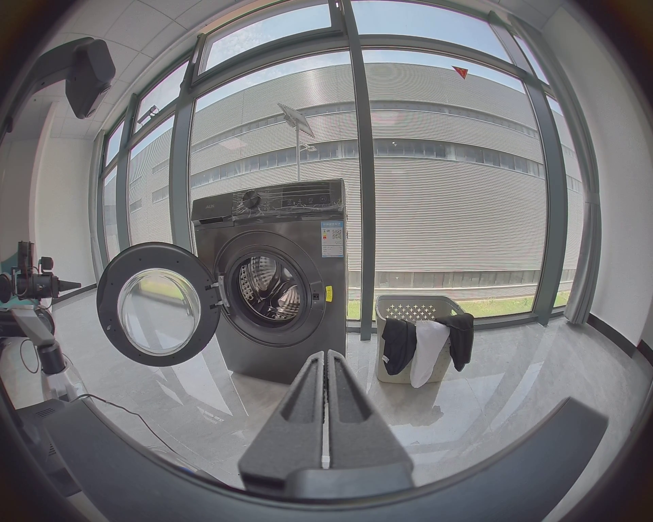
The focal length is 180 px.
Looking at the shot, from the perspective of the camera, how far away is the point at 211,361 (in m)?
0.807

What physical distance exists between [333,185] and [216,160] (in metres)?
1.219

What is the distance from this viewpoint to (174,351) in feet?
1.589

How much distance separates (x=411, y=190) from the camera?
0.917 metres

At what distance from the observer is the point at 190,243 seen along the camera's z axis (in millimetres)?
1301

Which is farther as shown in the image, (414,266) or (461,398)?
(414,266)

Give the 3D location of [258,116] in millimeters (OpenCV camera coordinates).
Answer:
(-487, -1037, 1001)

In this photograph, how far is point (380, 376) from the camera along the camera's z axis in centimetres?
69.7

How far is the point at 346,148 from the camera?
3.141ft

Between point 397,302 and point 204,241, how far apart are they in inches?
35.54

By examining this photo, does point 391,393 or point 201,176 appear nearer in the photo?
point 391,393

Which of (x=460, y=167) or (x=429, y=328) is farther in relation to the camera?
(x=460, y=167)

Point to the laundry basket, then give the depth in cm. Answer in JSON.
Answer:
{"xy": [414, 312], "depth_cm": 81.8}

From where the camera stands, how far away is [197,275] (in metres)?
0.543

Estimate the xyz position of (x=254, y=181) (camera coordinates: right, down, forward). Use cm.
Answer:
(-49.7, -54.9, 110.3)

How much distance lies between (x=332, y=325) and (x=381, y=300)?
1.142 feet

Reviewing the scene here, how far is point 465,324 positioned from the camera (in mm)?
528

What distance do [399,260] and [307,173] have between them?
77.9 centimetres
